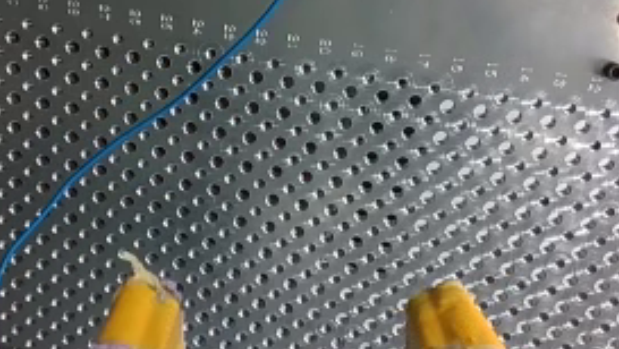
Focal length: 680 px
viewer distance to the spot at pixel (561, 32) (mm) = 402
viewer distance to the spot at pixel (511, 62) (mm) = 410
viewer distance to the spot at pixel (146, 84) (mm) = 438
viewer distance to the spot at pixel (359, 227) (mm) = 453
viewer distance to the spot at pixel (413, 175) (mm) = 438
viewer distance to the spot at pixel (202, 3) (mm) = 418
